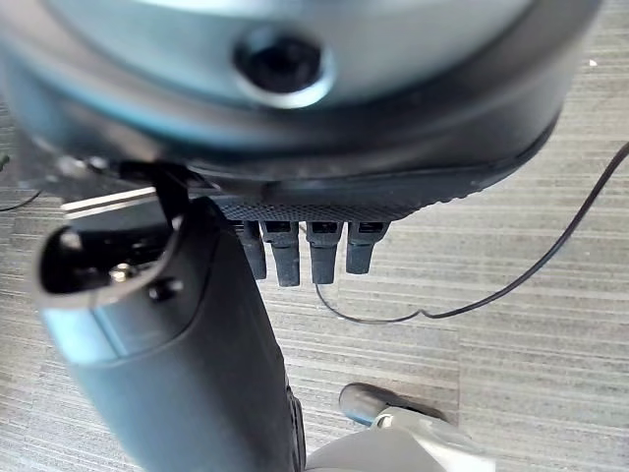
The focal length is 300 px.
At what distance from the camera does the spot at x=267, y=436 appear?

7.4 cm

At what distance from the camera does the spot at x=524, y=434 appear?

53.3 cm

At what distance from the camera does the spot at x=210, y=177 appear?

6.1 cm

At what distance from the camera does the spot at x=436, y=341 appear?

59.8 cm

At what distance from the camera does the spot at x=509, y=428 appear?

54.1 cm

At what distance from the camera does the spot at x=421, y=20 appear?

4.1 cm

